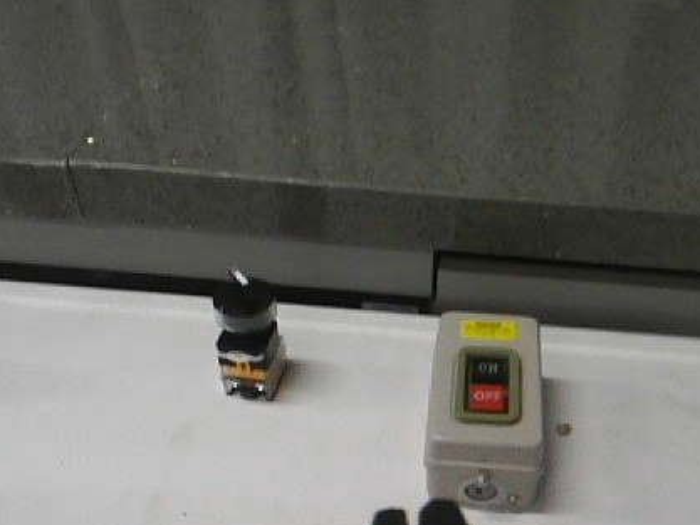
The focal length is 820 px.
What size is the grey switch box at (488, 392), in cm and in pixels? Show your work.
True size ≈ 10.7 cm
Opposite edges: (480, 506), (494, 316)
Size in pixels = √((494 − 480)² + (506 − 316)²) = 191 px
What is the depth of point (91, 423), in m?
0.467
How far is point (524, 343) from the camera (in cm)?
44.7
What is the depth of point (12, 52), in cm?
61.9
